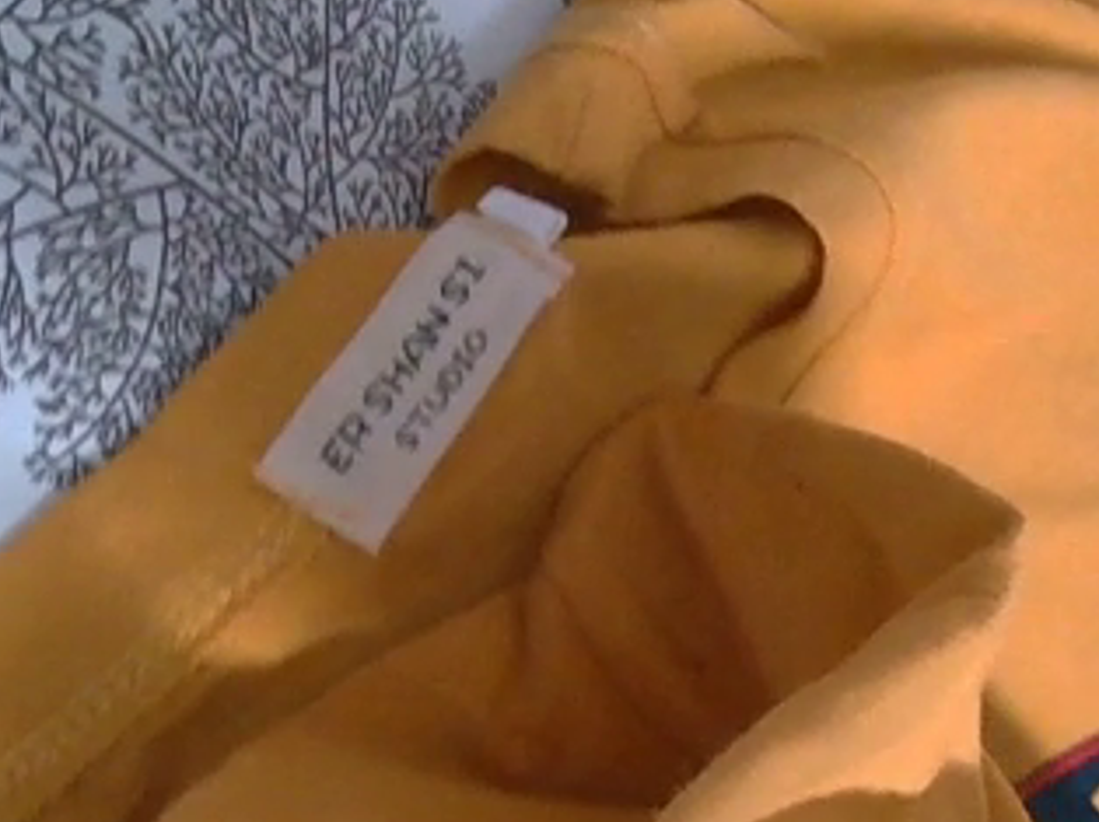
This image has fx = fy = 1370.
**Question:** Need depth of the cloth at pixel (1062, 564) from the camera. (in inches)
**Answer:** 9.2 in

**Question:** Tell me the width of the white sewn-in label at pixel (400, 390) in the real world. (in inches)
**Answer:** 0.6 in

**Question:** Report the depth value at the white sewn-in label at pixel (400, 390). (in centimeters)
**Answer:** 15.7 cm

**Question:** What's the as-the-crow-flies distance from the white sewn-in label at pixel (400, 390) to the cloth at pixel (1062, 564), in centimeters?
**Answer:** 13.1 cm

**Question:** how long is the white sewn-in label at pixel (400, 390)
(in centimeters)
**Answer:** 4.5 cm

